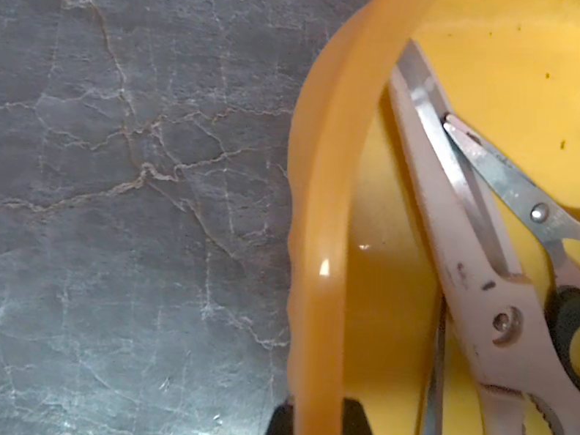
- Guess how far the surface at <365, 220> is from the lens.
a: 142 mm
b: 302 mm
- a: 142 mm
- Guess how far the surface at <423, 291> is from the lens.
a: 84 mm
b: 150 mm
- b: 150 mm
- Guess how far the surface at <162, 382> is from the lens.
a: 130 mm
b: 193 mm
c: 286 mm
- b: 193 mm
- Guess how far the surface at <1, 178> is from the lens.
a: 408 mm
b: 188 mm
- b: 188 mm
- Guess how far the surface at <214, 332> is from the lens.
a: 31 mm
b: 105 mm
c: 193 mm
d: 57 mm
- c: 193 mm
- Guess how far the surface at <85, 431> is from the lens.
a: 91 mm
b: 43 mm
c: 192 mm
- c: 192 mm
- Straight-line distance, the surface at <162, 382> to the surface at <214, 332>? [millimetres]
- 24 mm
